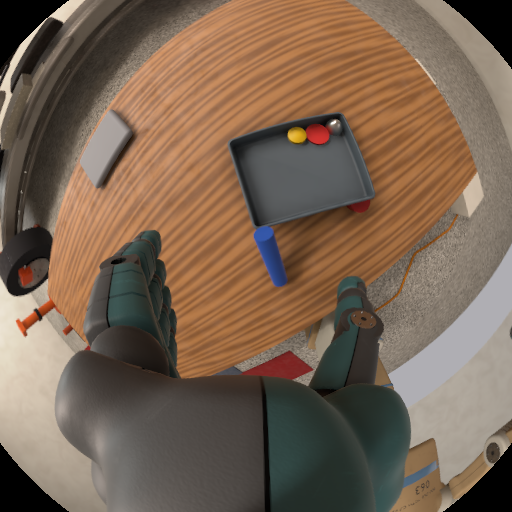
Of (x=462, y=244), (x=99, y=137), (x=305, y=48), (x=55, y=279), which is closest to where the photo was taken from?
(x=305, y=48)

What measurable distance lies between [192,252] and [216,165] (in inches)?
7.57

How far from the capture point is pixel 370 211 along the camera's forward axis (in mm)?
341

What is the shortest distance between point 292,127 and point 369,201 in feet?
0.65

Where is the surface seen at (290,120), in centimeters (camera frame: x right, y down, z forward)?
(6.5, -25.7, 29.5)

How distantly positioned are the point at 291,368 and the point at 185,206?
1928 millimetres

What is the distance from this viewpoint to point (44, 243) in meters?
1.17

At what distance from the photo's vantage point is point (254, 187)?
32.5 cm

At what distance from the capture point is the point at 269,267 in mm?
336

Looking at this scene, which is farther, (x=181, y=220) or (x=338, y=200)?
(x=181, y=220)

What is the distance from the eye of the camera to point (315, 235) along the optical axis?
370mm

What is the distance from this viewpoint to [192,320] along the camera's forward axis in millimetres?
476

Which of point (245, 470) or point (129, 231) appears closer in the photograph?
point (245, 470)

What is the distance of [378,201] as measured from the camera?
0.33 meters

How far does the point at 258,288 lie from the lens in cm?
42.3

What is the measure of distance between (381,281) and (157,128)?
1675mm

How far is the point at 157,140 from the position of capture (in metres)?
0.32

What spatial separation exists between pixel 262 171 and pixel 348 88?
10.70 inches

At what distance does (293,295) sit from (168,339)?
329mm

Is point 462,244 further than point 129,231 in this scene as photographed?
Yes

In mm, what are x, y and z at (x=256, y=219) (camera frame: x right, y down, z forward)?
(1, -64, 331)

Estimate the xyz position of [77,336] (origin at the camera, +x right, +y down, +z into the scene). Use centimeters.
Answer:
(-326.0, 147.0, 217.2)

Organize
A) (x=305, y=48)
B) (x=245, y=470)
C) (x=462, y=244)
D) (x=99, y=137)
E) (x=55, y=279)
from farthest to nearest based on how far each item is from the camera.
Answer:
(x=462, y=244), (x=55, y=279), (x=99, y=137), (x=305, y=48), (x=245, y=470)
